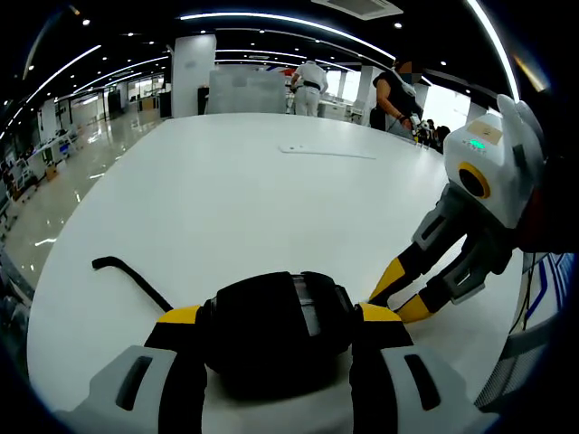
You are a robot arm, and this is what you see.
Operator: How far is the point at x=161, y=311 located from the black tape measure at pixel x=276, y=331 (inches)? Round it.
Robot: 5 in
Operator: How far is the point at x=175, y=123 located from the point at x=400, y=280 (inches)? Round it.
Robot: 38 in
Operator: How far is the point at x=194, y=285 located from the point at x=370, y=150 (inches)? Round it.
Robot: 27 in
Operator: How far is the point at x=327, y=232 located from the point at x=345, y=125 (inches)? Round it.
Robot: 40 in
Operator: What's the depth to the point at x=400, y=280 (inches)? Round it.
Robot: 6 in
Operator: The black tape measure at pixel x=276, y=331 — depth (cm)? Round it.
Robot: 7 cm
